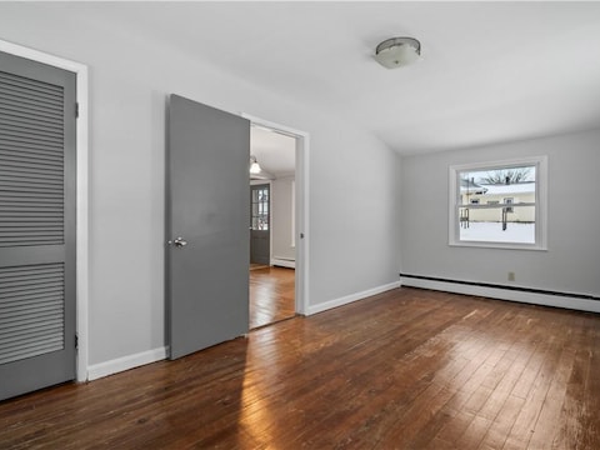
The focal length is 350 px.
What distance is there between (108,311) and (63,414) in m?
0.69

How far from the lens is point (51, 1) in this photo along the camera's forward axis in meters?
2.16

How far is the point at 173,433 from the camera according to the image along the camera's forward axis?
1803 millimetres

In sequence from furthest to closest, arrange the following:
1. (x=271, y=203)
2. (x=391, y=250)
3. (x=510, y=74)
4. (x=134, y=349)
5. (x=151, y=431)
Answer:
(x=271, y=203) → (x=391, y=250) → (x=510, y=74) → (x=134, y=349) → (x=151, y=431)

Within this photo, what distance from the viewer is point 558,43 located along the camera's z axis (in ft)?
8.73

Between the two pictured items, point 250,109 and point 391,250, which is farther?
point 391,250

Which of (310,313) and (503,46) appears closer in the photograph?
(503,46)

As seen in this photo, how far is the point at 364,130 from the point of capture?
497 centimetres

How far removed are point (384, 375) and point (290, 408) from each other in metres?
0.80

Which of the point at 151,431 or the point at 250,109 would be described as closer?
the point at 151,431

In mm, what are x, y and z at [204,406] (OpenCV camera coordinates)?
(-562, 1067, 2051)

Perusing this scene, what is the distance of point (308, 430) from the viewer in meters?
1.83

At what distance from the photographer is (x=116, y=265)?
2514mm

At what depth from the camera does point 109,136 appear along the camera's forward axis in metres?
2.46

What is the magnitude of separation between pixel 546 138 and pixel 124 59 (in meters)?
4.96

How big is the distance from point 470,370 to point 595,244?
303 centimetres

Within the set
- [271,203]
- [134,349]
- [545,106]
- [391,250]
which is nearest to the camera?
[134,349]

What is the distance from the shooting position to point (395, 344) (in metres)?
3.15

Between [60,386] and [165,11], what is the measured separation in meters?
2.57

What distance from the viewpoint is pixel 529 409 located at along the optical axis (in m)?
2.07

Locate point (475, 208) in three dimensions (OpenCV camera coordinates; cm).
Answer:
(264, -25, 531)

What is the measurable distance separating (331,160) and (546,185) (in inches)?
113

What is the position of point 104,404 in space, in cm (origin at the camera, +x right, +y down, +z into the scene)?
(-117, 107, 207)
